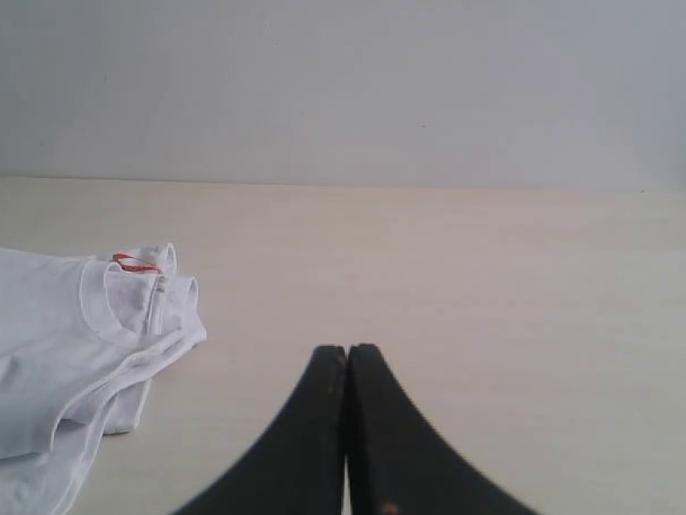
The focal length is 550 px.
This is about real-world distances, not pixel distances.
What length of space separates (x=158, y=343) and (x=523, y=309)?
0.294 metres

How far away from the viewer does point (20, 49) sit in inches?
23.88

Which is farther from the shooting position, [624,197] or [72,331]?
[624,197]

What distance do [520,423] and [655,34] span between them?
1.482 ft

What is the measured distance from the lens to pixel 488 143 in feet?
2.140

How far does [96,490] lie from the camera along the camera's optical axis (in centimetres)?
31.8

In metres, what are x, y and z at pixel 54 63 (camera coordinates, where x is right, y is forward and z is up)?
(-0.322, 0.616, 0.216)

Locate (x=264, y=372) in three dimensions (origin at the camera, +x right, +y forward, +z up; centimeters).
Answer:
(-5.6, 40.1, -8.2)

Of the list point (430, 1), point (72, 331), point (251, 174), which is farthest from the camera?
point (251, 174)

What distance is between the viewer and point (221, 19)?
0.585 m

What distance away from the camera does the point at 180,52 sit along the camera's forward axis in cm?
60.6

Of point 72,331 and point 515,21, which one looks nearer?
point 72,331

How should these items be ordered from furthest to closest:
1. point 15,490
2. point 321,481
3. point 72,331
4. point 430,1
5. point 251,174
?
1. point 251,174
2. point 430,1
3. point 72,331
4. point 15,490
5. point 321,481

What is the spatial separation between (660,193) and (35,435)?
691 millimetres

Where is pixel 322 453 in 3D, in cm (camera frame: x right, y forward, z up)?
(-0.3, 7.7, -2.7)

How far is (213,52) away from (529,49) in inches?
13.50

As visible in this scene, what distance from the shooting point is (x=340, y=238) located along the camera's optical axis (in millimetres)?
568

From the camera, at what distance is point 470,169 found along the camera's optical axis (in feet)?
2.205

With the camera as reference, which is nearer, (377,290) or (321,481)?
(321,481)

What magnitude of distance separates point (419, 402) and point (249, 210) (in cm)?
32.3

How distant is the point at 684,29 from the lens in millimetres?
573

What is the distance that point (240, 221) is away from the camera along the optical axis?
595 mm

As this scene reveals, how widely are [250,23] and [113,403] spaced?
16.25 inches
